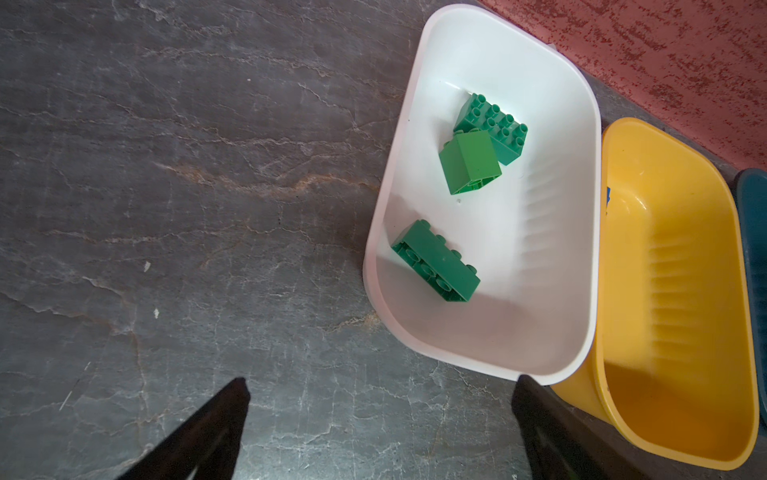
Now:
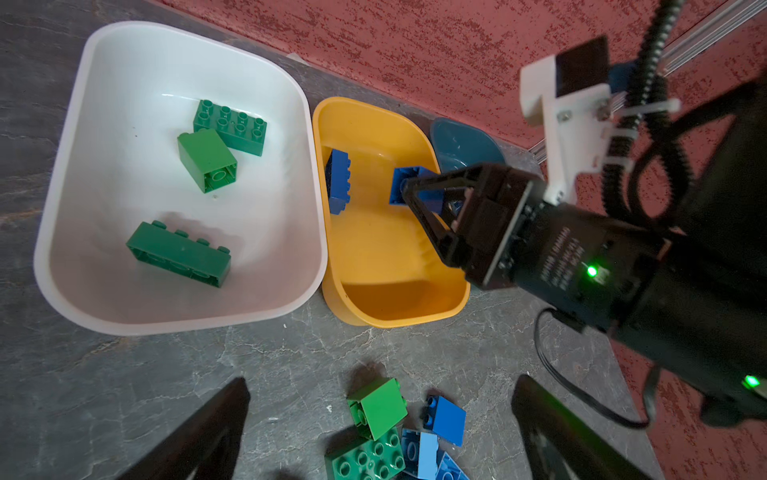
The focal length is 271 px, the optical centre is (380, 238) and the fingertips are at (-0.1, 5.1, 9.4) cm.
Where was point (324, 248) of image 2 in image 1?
[593, 321]
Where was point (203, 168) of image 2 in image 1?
[473, 174]
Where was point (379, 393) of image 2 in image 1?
out of view
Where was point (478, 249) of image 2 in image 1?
out of view
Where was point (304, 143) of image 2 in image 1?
[584, 172]
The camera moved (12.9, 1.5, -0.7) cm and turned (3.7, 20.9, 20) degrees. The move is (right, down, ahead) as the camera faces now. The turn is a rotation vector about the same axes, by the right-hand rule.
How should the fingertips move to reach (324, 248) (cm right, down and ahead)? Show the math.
In image 1: (593, 321)
Lens distortion: small
Without the rotation = (593, 321) rotated by (-3.7, -20.9, -20) degrees = (482, 273)
Shift in x = 482 − 324 = 158 px
Pixels from centre = 482 − 380 = 102 px
Depth = (focal length × move right − pixels from centre × move ahead) ÷ shift = (271 × 12.9 − 102 × (-0.7)) ÷ 158 = (3495.9 − (-71.4)) ÷ 158 = 3567.3 ÷ 158 = 22.6 cm
Right of the camera = (x − centre x) × depth ÷ focal length = (324 − 380) × 22.6 ÷ 271 = -4.7 cm
Down from the camera = (y − centre y) × depth ÷ focal length = (248 − 238) × 22.6 ÷ 271 = 0.8 cm
Offset = (right, down, depth) − fingertips = (-4.7, 0.8, 22.6) − (-0.1, 5.1, 9.4) = (-4.6, -4.3, 13.2) cm
Between the fingers? no
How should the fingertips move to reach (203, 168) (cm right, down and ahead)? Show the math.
In image 1: (473, 174)
Lens distortion: small
Without the rotation = (473, 174) rotated by (-3.7, -20.9, -20) degrees = (349, 185)
Shift in x = 349 − 203 = 146 px
Pixels from centre = 349 − 380 = -31 px
Depth = (focal length × move right − pixels from centre × move ahead) ÷ shift = (271 × 12.9 − (-31) × (-0.7)) ÷ 146 = (3495.9 − 21.7) ÷ 146 = 3474.2 ÷ 146 = 23.8 cm
Right of the camera ≈ -15.6 cm
Down from the camera ≈ -5.8 cm
Offset = (right, down, depth) − fingertips = (-15.6, -5.8, 23.8) − (-0.1, 5.1, 9.4) = (-15.5, -10.9, 14.4) cm
Between the fingers? no
